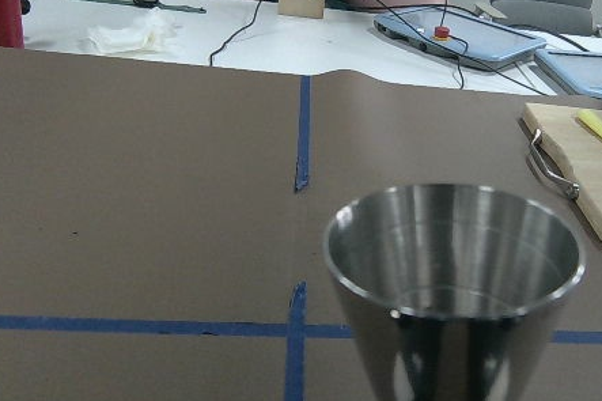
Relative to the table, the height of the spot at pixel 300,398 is 0.0 in.
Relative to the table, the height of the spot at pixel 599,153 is 0.6 in.
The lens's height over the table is 10.6 in.
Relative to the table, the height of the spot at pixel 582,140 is 0.6 in.
